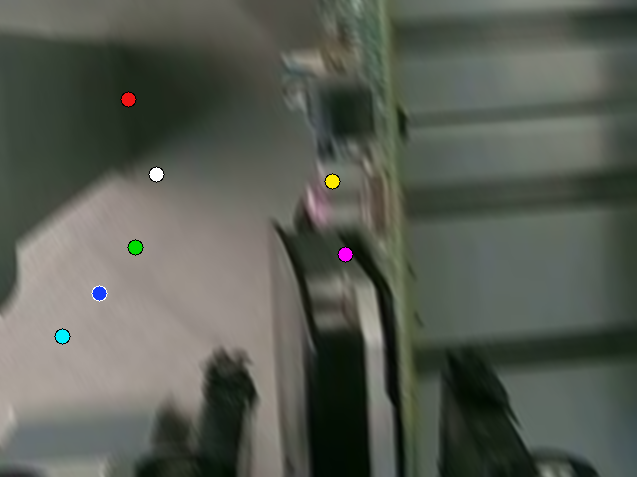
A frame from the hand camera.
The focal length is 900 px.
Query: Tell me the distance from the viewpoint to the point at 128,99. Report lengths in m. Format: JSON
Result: {"value_m": 0.204}
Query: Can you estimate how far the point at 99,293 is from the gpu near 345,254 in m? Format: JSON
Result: {"value_m": 0.086}
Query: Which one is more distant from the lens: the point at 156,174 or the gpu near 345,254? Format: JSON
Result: {"value": "point at 156,174"}
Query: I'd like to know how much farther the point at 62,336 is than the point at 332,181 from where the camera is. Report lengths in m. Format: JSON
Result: {"value_m": 0.071}
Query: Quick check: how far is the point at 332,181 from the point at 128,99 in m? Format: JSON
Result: {"value_m": 0.080}
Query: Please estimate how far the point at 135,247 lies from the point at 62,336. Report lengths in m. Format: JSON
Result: {"value_m": 0.027}
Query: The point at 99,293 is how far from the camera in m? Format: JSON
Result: {"value_m": 0.213}
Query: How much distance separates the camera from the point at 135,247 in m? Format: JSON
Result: {"value_m": 0.211}
